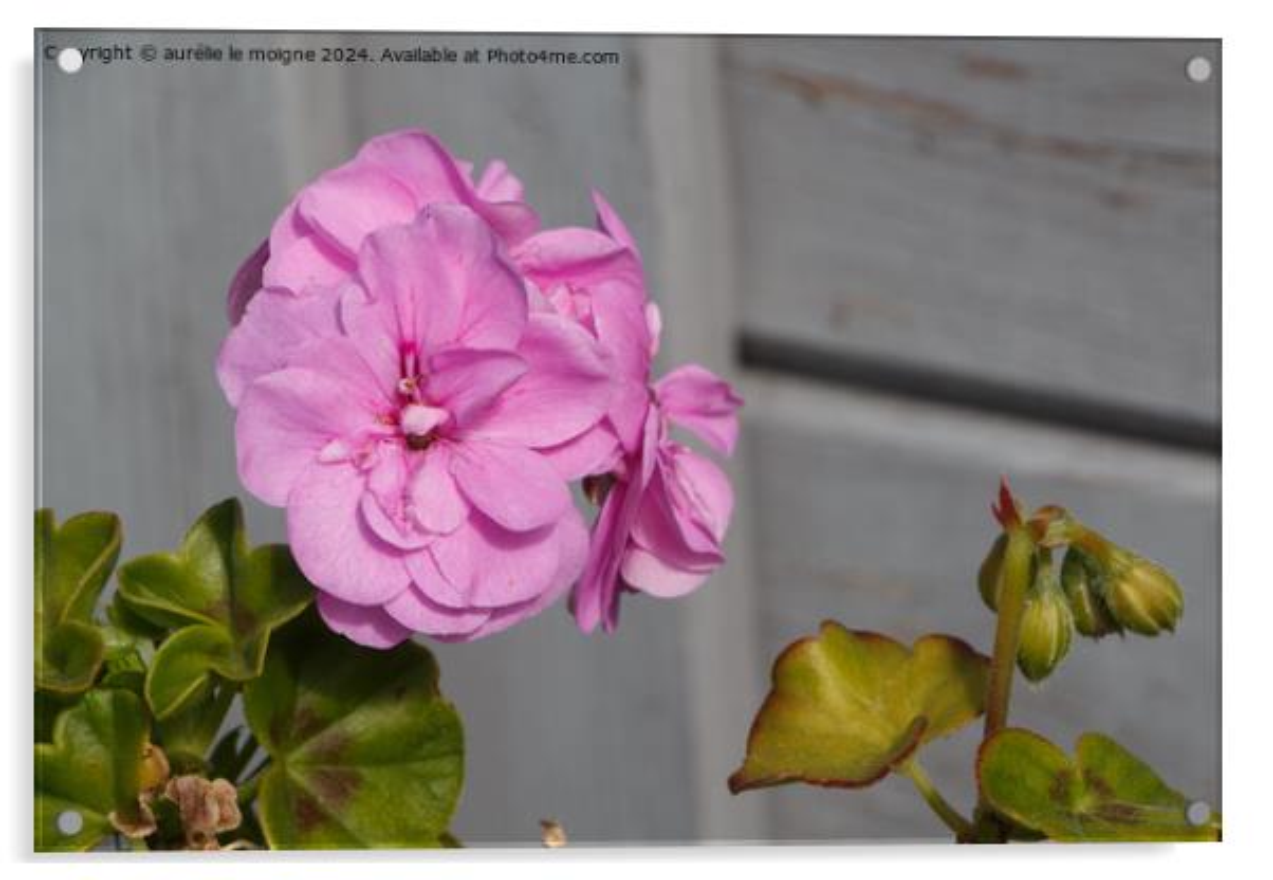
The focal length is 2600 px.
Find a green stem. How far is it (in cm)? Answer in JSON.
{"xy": [1003, 661], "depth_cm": 31.1}
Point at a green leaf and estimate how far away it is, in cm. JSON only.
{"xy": [859, 707], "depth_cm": 33.0}
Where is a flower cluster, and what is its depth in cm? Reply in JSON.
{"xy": [464, 402], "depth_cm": 29.8}
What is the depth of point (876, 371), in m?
0.444
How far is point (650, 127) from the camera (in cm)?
42.5
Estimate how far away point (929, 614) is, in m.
0.426
